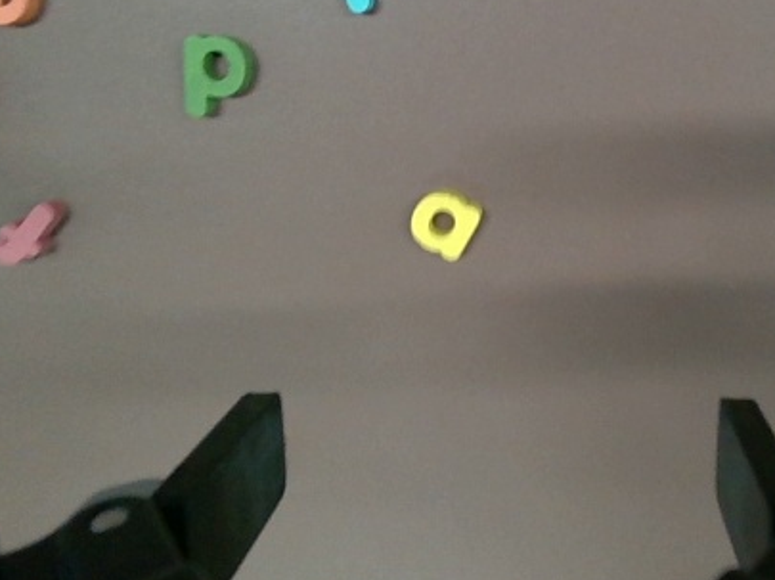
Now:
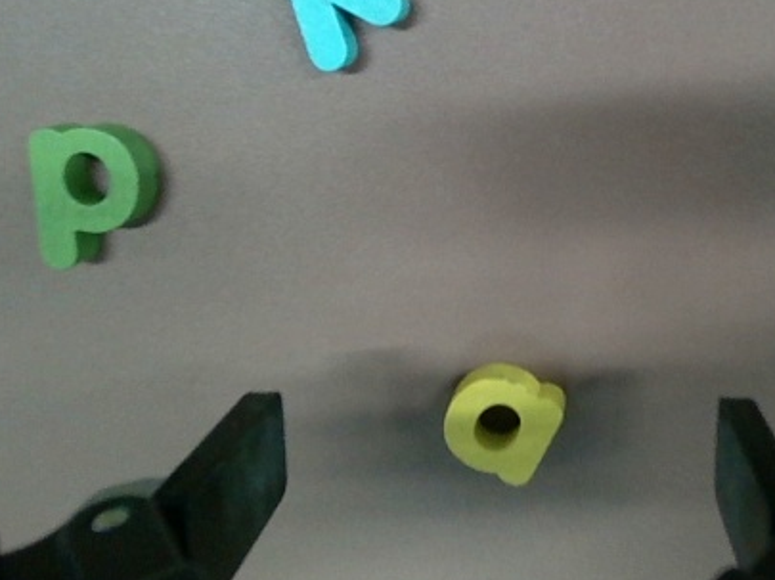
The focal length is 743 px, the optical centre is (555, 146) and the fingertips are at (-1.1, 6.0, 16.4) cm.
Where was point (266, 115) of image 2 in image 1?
[319, 37]
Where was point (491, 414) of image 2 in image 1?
[439, 216]
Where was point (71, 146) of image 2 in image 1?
[208, 47]
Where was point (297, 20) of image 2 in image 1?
out of view
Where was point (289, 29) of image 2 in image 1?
out of view
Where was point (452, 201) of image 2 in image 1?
[423, 92]
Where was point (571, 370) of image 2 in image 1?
[486, 197]
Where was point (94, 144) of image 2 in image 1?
[221, 46]
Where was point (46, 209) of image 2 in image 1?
[191, 81]
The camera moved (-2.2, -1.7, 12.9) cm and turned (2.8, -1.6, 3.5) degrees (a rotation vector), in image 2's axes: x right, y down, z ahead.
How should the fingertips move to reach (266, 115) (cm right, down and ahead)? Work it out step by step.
Same point in image 1: (319, 37)
Lens distortion: small
With the camera's turn undone = (319, 37) rotated by (-2.8, 1.6, -3.5) degrees = (338, 88)
Shift in x = 338 - 266 = 72 px
Pixels from centre = 338 - 555 = -217 px
Depth = (focal length · move right - pixels from centre · move ahead) / shift = (743 · (-2.2) - (-217) · 12.9) / 72 = (-1634.6 - (-2799.3)) / 72 = 1164.7 / 72 = 16.2 cm
Right of the camera = (x - centre x) · depth / focal length = (266 - 555) · 16.2 / 743 = -6.3 cm
Down from the camera = (y - centre y) · depth / focal length = (115 - 146) · 16.2 / 743 = -0.7 cm
Offset = (right, down, depth) - fingertips = (-6.3, -0.7, 16.2) - (-1.1, 6.0, 16.4) = (-5.2, -6.7, -0.2) cm
Would closing now pinch that exact spot? no
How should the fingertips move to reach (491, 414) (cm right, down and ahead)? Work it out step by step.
Same point in image 1: (439, 216)
Lens distortion: small
With the camera's turn undone = (439, 216) rotated by (-2.8, 1.6, -3.5) degrees = (465, 259)
Shift in y = 259 - 414 = -155 px
Pixels from centre = 259 - 146 = 113 px
Depth = (focal length · move down - pixels from centre · move ahead) / shift = (743 · (-1.7) - 113 · 12.9) / (-155) = (-1263.1 - 1457.7) / (-155) = -2720.8 / (-155) = 17.6 cm
Right of the camera = (x - centre x) · depth / focal length = (491 - 555) · 17.6 / 743 = -1.5 cm
Down from the camera = (y - centre y) · depth / focal length = (414 - 146) · 17.6 / 743 = 6.3 cm
Offset = (right, down, depth) - fingertips = (-1.5, 6.3, 17.6) - (-1.1, 6.0, 16.4) = (-0.4, 0.3, 1.2) cm
Would closing now pinch that exact spot? maybe
